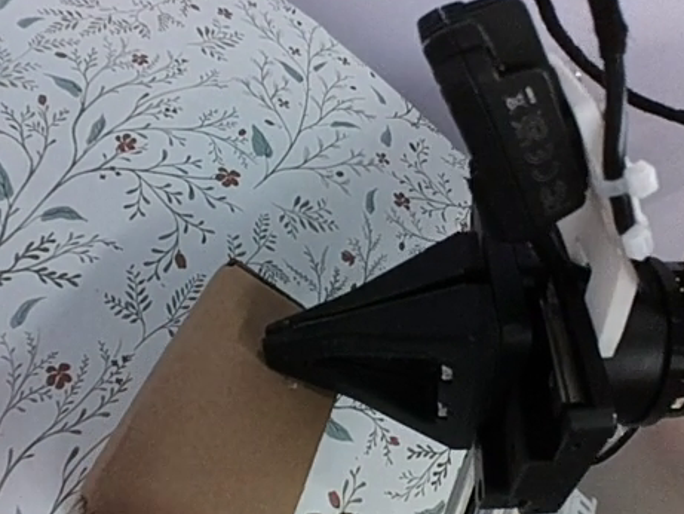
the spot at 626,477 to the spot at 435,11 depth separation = 0.336 meters
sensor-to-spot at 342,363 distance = 0.174 meters
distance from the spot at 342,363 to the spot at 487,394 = 0.053 meters
